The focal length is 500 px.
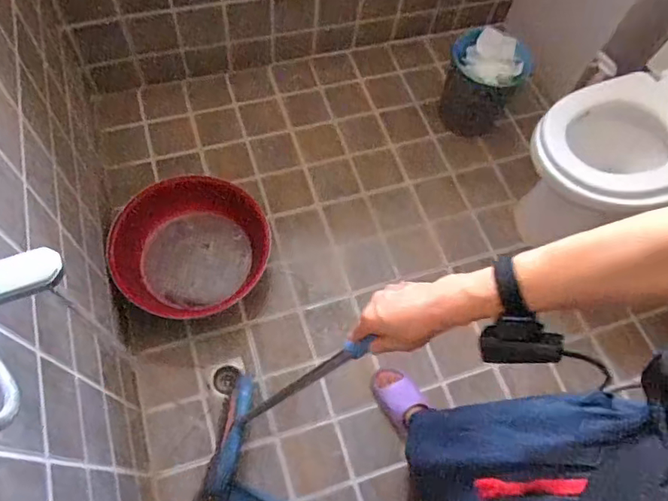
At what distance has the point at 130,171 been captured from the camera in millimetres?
1457

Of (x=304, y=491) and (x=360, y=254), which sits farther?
(x=360, y=254)

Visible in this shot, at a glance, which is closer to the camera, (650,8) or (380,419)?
(380,419)

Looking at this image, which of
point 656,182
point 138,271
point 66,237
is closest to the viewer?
point 66,237

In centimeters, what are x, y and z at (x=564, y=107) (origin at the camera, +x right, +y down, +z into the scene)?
(51.3, -31.8, 112.9)

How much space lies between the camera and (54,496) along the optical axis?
617mm

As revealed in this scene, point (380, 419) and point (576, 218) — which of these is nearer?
point (380, 419)

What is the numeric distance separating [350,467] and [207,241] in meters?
0.658

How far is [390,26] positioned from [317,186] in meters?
0.660

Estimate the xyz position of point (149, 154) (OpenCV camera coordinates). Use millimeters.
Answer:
(-548, -285, 1467)

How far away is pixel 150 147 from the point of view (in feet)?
4.825

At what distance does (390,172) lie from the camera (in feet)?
4.868

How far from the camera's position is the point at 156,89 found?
1.583 m

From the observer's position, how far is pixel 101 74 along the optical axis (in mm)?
1485

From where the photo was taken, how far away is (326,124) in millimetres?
1545

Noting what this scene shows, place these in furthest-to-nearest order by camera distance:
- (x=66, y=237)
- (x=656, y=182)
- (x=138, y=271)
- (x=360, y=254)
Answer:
(x=360, y=254) > (x=138, y=271) > (x=656, y=182) > (x=66, y=237)

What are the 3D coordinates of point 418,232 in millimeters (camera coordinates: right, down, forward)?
(229, -48, 1370)

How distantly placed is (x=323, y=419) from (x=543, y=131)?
822 millimetres

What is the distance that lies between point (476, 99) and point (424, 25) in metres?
0.400

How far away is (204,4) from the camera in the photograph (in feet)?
4.671

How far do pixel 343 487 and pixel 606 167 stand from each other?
2.971ft

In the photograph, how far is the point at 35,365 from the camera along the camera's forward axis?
66.0 cm

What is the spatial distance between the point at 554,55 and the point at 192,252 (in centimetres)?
114.7
